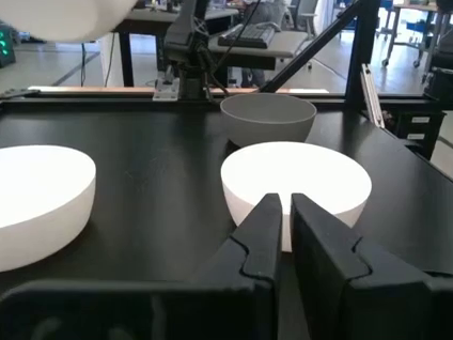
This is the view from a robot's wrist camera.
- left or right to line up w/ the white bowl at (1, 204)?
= left
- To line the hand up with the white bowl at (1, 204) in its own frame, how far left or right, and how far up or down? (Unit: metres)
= 0.281 to the left and 0.123 down
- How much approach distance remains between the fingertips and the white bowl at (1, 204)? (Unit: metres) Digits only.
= 0.226
